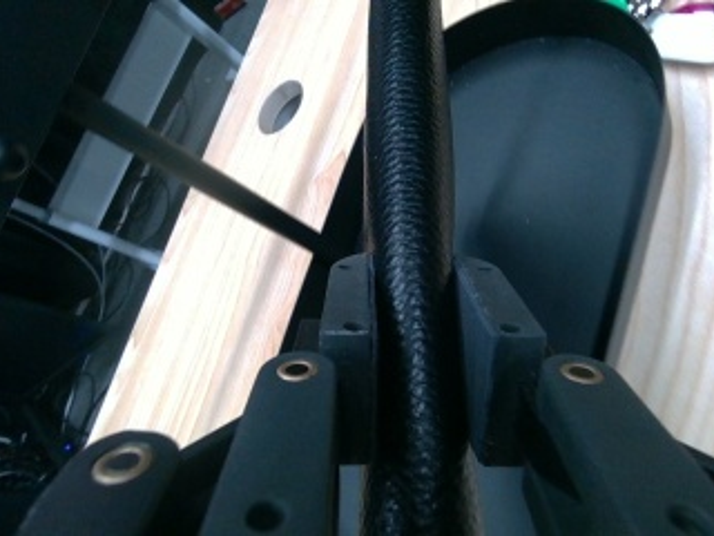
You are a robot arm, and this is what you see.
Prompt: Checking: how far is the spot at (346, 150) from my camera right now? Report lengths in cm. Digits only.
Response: 33.2

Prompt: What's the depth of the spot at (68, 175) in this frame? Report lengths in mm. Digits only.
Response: 1403

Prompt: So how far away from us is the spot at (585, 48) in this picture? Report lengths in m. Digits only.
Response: 0.244

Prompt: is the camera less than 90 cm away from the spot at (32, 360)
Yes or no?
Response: No

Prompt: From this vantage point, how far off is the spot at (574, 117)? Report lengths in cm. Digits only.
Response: 23.6

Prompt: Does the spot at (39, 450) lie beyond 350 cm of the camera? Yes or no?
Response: No

